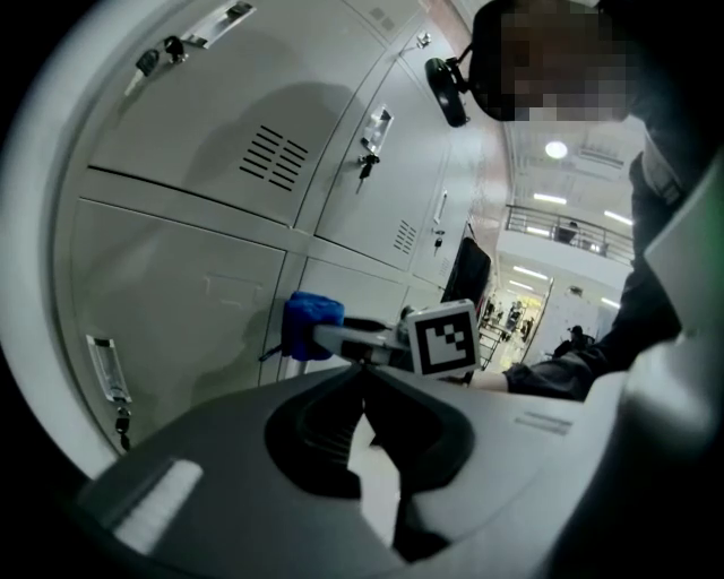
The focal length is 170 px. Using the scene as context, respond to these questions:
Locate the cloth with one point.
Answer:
(311, 326)

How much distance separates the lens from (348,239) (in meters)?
0.262

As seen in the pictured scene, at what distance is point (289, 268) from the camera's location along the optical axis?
21.1 centimetres

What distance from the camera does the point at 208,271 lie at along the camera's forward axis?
146 mm

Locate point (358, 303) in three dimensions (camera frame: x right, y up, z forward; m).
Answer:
(-0.012, -0.031, 0.322)

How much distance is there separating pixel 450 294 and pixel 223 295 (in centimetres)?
123.6

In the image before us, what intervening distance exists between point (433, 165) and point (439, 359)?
446 millimetres

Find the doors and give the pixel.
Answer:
(192, 170)

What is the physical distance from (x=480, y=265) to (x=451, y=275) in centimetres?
32.7

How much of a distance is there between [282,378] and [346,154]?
0.367m

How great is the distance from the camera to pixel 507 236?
3.452m

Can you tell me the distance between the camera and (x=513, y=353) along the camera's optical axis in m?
2.760

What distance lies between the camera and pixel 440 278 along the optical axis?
574 mm

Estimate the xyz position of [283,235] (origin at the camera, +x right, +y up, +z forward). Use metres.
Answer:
(-0.099, 0.064, 0.193)

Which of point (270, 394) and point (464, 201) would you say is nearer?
point (270, 394)

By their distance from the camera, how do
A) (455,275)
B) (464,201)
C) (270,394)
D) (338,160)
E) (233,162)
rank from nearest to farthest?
(270,394), (233,162), (338,160), (464,201), (455,275)

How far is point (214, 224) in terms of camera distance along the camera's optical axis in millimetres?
136

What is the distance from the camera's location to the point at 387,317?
0.409 meters
